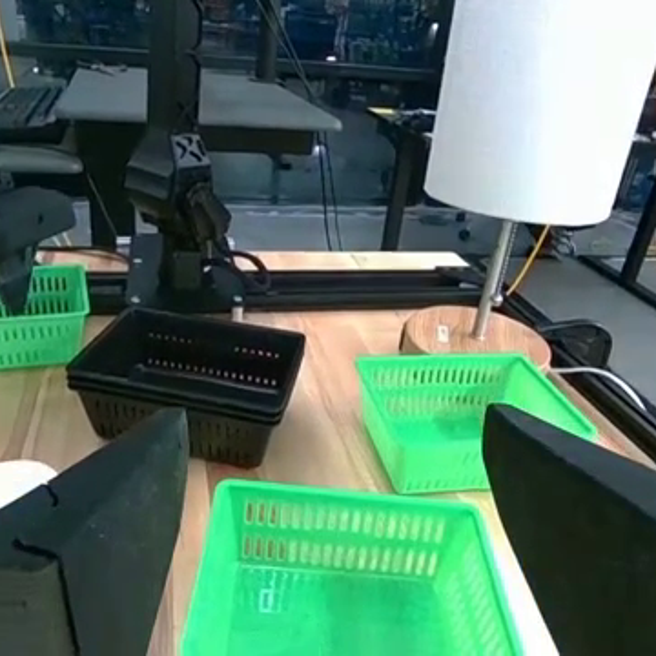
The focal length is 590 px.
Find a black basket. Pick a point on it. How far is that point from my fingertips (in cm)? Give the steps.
Where the fingertips would meet: at (348, 428), depth ≈ 10.9 cm
Black basket: at (205, 365), depth ≈ 49.9 cm
Ahead = object depth − fingertip depth = 49.9 − 10.9 = 39.0 cm
Right of the fingertips ≈ -8.3 cm
Down from the fingertips ≈ 1.3 cm
Distance = √(ahead² + right² + down²) = √(39.0² + (-8.3)² + 1.3²) = 39.9 cm
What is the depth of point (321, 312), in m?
0.665
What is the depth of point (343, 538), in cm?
34.4
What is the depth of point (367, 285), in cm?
71.2
